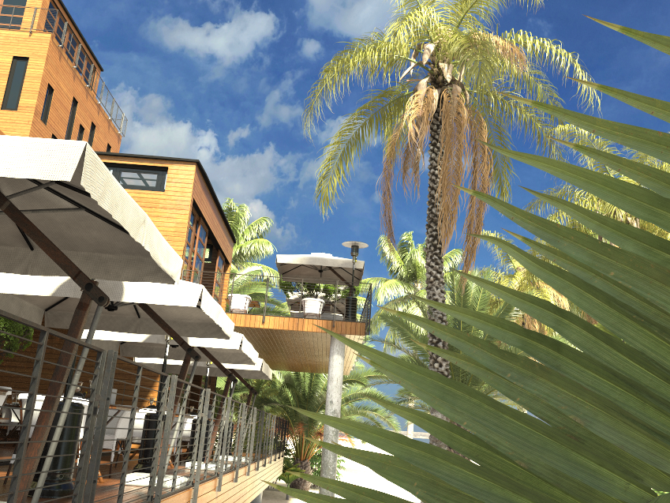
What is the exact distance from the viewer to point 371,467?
573 millimetres

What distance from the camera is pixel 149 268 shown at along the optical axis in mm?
5674

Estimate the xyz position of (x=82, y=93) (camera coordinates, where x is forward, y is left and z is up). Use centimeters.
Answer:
(3163, 1135, 711)

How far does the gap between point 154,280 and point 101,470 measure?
4.41m

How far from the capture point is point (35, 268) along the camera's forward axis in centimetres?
566

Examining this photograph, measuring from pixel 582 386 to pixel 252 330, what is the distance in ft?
57.4

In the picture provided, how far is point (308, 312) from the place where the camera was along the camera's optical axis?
61.7ft

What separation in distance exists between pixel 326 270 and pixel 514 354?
19784 mm

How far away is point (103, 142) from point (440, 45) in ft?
80.4

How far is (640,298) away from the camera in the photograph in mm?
415

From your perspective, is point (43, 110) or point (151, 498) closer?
point (151, 498)

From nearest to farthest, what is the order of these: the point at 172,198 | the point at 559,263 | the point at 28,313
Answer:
1. the point at 559,263
2. the point at 28,313
3. the point at 172,198

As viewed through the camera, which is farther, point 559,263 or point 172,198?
point 172,198

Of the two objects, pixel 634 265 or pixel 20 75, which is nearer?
pixel 634 265

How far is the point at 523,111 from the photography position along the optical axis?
51.7 feet

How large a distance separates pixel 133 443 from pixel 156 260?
6.22 meters

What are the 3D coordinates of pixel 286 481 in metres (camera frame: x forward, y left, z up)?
(27.13, 1.85, -8.75)

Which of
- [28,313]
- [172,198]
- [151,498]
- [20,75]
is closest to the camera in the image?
[151,498]

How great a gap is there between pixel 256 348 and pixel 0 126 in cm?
1388

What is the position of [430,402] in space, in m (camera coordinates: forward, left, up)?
(0.54, -0.07, -0.12)

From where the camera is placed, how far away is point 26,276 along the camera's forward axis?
262 inches

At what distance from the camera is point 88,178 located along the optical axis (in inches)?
136

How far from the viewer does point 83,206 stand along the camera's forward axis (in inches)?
202
